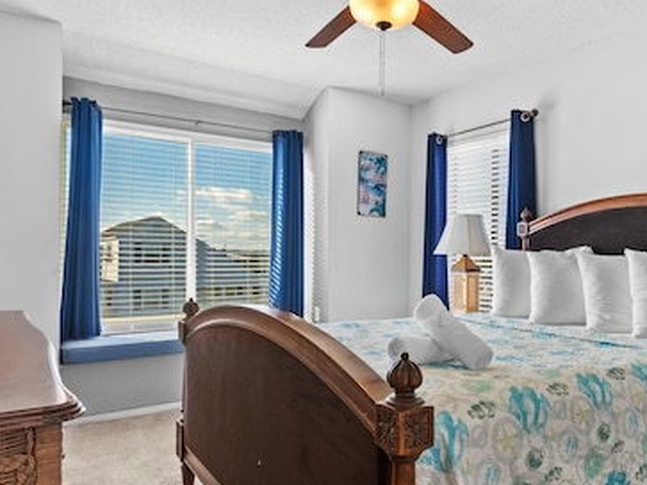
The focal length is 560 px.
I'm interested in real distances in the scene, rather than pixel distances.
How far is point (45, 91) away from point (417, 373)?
11.1 ft

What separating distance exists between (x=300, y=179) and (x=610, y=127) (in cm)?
269

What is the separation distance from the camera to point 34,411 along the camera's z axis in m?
0.96

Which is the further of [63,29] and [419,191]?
[419,191]

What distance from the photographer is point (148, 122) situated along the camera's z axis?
4.81 m

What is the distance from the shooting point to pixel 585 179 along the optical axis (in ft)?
11.7

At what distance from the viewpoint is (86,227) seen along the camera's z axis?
4387mm

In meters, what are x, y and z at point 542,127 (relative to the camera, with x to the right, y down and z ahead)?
(1.59, -0.83, 3.88)

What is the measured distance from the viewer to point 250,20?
3540mm

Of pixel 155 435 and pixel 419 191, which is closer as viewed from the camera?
pixel 155 435

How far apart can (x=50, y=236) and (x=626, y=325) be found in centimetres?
341

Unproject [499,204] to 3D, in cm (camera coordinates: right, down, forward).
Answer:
(140, -30, 430)

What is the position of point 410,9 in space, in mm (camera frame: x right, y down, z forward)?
(371, -968, 2323)

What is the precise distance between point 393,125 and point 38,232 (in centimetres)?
288

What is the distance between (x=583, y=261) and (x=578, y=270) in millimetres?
147

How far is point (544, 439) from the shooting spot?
1.51m

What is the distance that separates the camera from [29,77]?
3.74m

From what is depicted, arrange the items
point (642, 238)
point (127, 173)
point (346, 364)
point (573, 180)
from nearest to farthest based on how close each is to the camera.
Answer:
point (346, 364) → point (642, 238) → point (573, 180) → point (127, 173)

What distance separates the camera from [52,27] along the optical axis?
12.4 feet

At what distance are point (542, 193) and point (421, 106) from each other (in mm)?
1658

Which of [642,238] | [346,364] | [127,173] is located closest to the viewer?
[346,364]

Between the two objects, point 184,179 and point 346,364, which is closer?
point 346,364

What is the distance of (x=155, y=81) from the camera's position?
4647 millimetres
